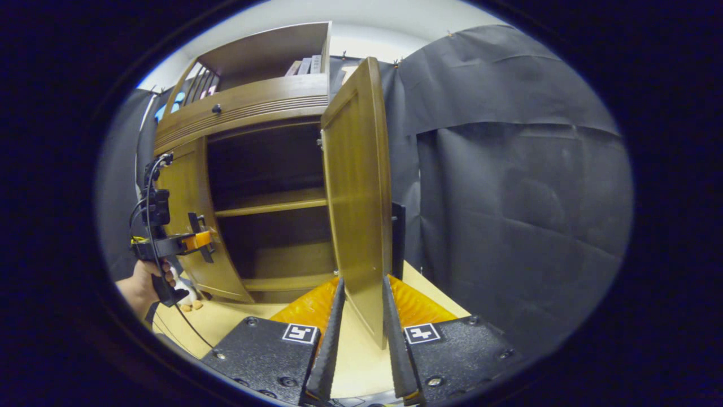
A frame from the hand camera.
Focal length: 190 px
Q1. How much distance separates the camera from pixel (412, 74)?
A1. 850 mm or so.

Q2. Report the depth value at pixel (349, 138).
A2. 208 mm from the camera.

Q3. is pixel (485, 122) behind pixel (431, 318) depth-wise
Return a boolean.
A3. true

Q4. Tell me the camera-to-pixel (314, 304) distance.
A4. I'd say 100 mm.

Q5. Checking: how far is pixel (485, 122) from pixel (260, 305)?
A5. Around 1166 mm.

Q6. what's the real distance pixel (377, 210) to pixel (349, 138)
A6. It comes to 113 mm.

